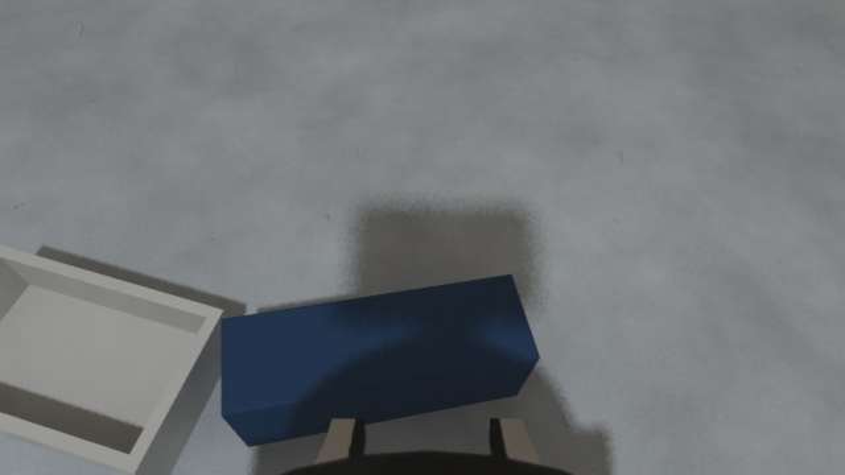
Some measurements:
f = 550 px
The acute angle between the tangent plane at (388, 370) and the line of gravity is 90 degrees.
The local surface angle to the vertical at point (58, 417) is 90 degrees.
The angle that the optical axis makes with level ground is 56 degrees.
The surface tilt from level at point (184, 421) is 90 degrees.
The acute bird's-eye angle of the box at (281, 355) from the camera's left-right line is 12 degrees.
